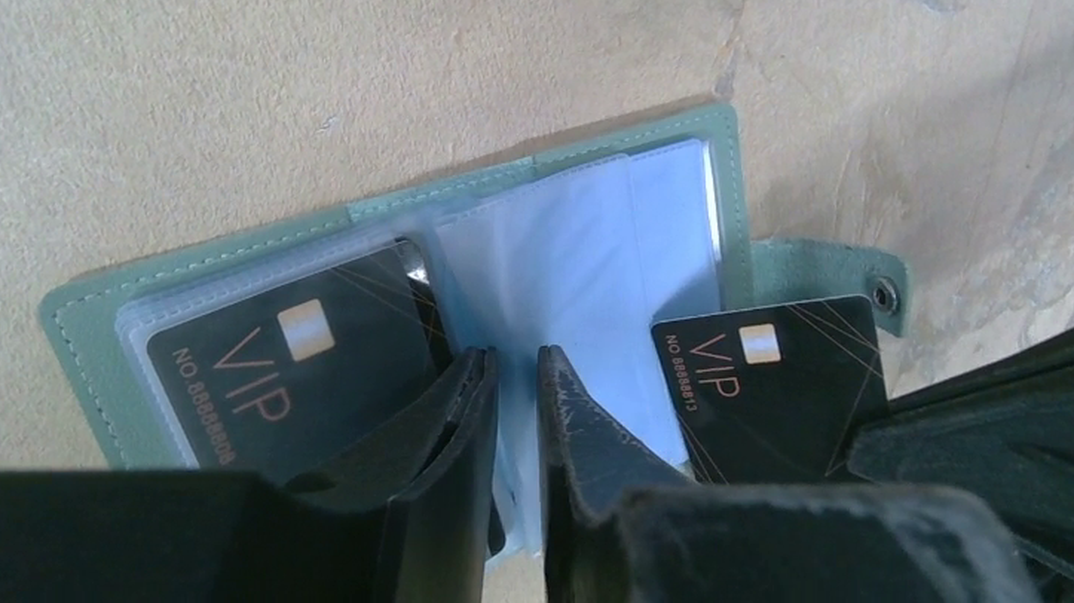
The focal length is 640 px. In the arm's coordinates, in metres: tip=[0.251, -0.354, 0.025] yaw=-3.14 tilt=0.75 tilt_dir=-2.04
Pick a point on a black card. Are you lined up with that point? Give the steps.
Black card: pixel (773, 369)
Going straight down, the gripper lands at: (497, 343)
Error right in the image ~ 0.067 m
Error up in the image ~ -0.008 m
Image right, in the arm's axes = (cos(yaw), sin(yaw)) = (cos(-3.14), sin(-3.14)) = (-1.000, -0.002)
Image up, in the arm's axes = (-sin(yaw), cos(yaw)) = (0.002, -1.000)
Move = error right * image right + error up * image up = 0.067 * (-1.000, -0.002) + (-0.008) * (0.002, -1.000) = (-0.067, 0.008) m
Target = tip + move = (0.251, -0.354) + (-0.067, 0.008) = (0.184, -0.346) m
Distance to move = sqrt((-0.067)**2 + 0.008**2) = 0.067 m
Lined up (within 0.02 m)? 0.067 >= 0.02, so no
